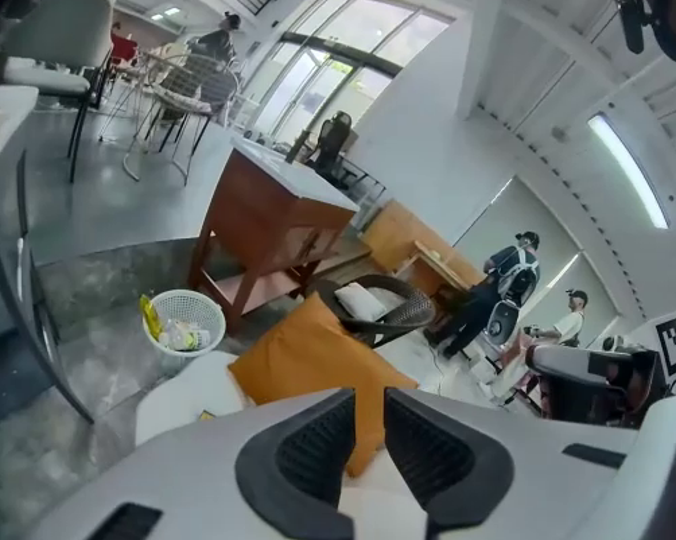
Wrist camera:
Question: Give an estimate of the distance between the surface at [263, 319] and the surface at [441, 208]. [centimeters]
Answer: Approx. 305 cm

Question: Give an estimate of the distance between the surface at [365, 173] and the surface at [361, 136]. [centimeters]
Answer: Approx. 93 cm

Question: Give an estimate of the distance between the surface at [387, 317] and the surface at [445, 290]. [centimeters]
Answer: Approx. 209 cm

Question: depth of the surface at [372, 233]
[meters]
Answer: Approx. 3.32 m

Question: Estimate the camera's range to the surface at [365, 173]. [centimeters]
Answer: Approx. 286 cm

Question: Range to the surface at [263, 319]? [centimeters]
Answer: Approx. 120 cm

